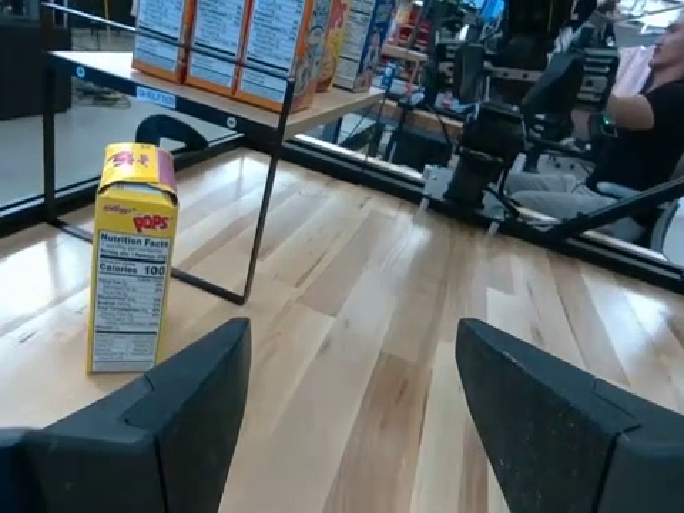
What's the distance from my viewpoint to the orange box at [164, 52]? No need to be exact. Don't use digits.

Thirty-five centimetres.

Point the gripper at the orange box at [164, 52]: going by the camera picture, up or down?

Up.

Looking at the gripper, is the orange box at [164, 52] off to its left or its right?

Left.

